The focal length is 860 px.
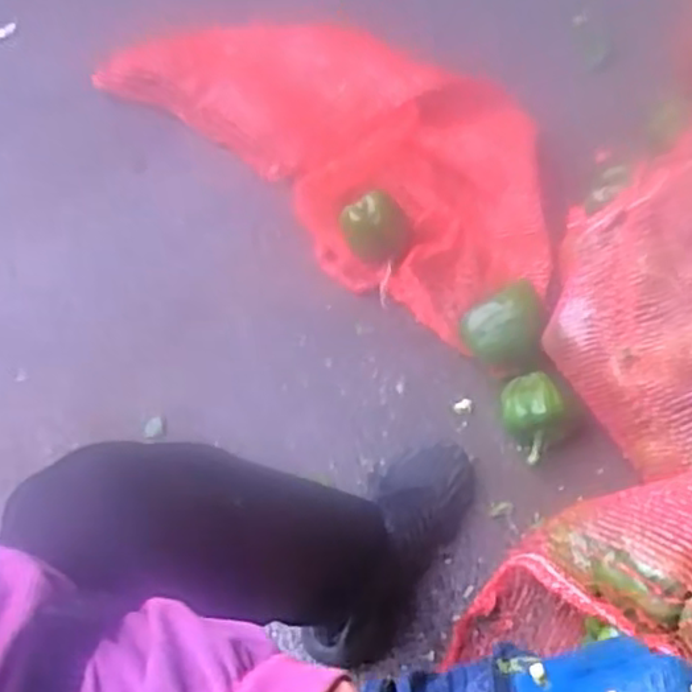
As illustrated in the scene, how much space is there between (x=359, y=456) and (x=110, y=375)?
334 mm

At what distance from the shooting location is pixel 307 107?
4.152 feet

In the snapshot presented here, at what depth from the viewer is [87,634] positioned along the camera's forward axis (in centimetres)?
33.2

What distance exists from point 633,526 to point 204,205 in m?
0.783

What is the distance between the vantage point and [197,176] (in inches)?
49.68

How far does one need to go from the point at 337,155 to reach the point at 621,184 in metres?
0.444

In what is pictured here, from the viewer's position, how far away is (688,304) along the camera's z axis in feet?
2.379

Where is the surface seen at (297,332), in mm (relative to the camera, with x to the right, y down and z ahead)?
(-53, -16, 1057)

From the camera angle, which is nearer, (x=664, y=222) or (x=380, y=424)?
(x=664, y=222)

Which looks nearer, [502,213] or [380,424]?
[380,424]

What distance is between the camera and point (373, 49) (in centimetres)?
131.3

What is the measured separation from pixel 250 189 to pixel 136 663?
37.77 inches

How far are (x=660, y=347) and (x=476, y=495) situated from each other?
239 mm

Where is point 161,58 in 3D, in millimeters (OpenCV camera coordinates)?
(-283, -453, 1423)

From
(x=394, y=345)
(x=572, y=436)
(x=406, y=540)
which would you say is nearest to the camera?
(x=406, y=540)

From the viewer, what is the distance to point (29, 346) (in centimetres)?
109.6

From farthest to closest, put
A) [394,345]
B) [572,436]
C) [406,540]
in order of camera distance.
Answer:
[394,345] > [572,436] > [406,540]

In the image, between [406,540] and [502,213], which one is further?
[502,213]

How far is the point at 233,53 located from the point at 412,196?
0.399 m

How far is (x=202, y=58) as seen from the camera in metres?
1.379

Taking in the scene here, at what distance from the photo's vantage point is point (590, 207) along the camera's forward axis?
864 mm

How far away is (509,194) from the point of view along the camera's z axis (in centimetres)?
107.5

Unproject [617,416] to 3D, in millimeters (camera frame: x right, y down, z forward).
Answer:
(256, 66, 781)
